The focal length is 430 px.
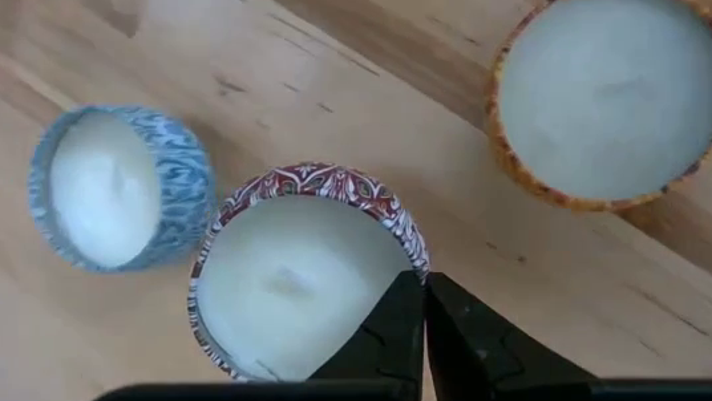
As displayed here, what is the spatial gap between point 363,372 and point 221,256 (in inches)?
2.57

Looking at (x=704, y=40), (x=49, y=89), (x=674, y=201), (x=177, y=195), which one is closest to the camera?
(x=704, y=40)

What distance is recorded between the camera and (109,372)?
0.214m

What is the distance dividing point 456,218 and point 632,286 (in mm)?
64

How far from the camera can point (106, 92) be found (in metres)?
0.202

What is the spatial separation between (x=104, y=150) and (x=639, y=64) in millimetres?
172

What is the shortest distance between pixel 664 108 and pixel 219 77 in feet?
0.520

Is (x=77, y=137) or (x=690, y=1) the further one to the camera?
(x=77, y=137)

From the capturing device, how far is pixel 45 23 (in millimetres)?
210

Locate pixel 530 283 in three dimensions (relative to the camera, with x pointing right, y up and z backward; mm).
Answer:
(63, -30, -149)

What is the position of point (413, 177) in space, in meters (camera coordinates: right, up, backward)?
(0.022, 0.009, -0.160)

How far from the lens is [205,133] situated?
188mm

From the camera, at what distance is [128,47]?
0.197 meters

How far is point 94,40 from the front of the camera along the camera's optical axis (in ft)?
0.663

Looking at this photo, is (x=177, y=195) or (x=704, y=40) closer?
(x=704, y=40)

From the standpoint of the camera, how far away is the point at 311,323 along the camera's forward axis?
0.385 feet

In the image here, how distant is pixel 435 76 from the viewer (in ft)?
0.510

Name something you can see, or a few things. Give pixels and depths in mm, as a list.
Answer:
- red-patterned candle bowl (287, 274): 116 mm
